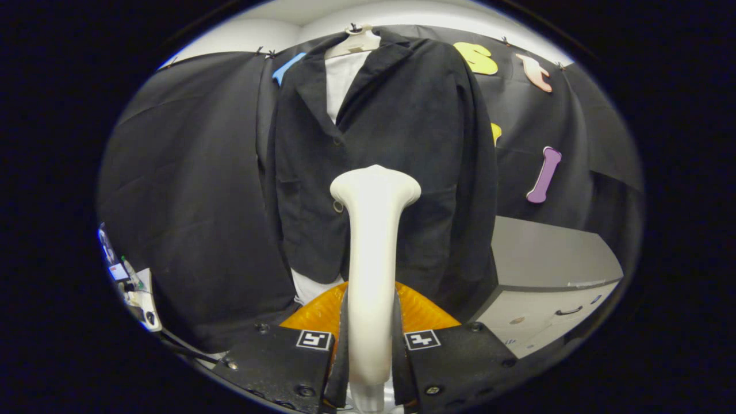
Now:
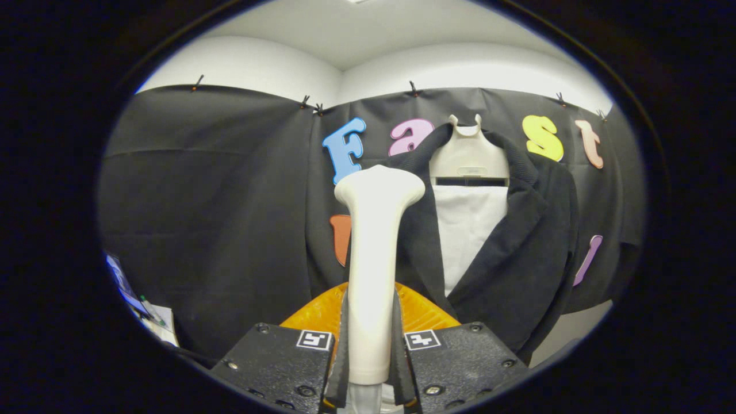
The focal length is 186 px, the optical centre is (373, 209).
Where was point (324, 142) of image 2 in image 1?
[274, 75]
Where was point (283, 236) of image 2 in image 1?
[237, 156]
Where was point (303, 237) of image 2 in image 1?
[255, 156]
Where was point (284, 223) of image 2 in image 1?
[237, 145]
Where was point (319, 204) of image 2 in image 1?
[267, 123]
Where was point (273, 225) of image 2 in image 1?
[228, 147]
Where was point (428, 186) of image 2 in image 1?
[318, 61]
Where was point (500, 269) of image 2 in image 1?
[371, 94]
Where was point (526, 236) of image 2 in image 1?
[391, 68]
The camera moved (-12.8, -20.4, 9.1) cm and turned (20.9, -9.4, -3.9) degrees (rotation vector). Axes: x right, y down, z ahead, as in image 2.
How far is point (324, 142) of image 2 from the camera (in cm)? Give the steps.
Match in image 1: (274, 75)
Lens distortion: too large to triangulate
Depth by eye ≈ 94.1 cm
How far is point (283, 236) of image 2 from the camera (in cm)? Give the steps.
Match in image 1: (237, 156)
Lens distortion: too large to triangulate
Depth by eye ≈ 81.2 cm
